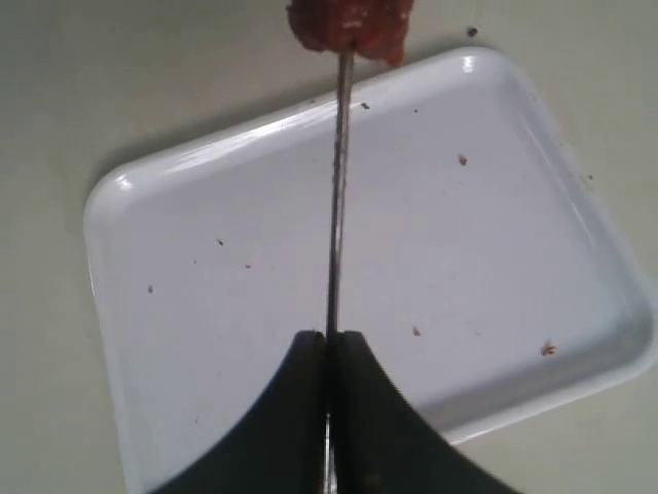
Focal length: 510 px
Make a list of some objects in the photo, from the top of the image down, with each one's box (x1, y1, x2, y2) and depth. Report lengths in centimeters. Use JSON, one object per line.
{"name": "white tray", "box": [84, 48, 656, 493], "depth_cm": 25.6}
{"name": "brown crumb", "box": [540, 341, 556, 356], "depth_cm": 24.0}

